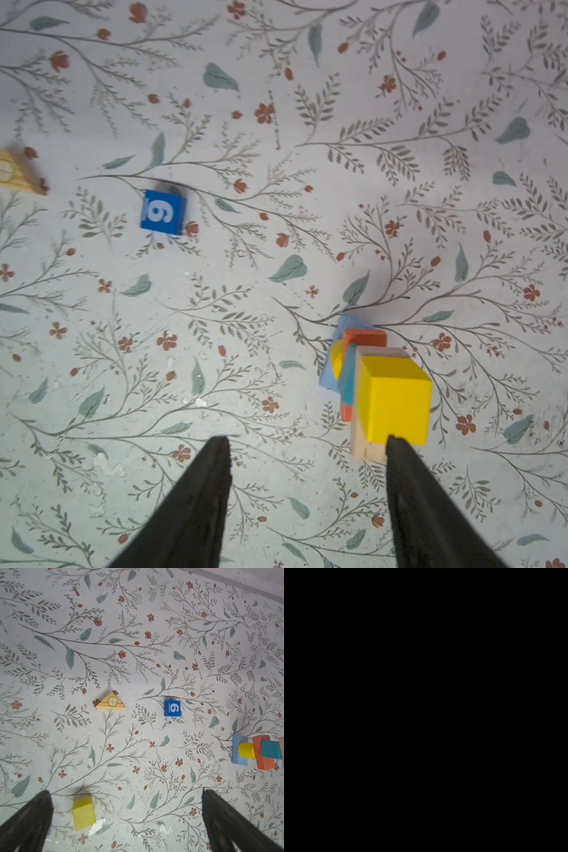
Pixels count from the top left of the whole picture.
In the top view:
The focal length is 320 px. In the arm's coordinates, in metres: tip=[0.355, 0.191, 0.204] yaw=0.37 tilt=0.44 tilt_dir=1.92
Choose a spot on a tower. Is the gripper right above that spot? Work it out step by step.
Tower: pixel (378, 387)
Where the gripper would land: (302, 328)
Error right in the image ≈ 0.034 m
Error up in the image ≈ 0.000 m
Image right, in the arm's axes = (cos(yaw), sin(yaw)) = (cos(0.37), sin(0.37)) = (0.932, 0.362)
Image up, in the arm's axes = (-sin(yaw), cos(yaw)) = (-0.362, 0.932)
Move = error right × image right + error up × image up = 0.034 × (0.932, 0.362) + 0.000 × (-0.362, 0.932) = (0.032, 0.012) m
Target = tip + move = (0.355, 0.191) + (0.032, 0.012) = (0.387, 0.203) m
Distance to move = √(0.032² + 0.012²) = 0.034 m
Lined up (within 0.02 m)? 0.034 ≥ 0.02, so no
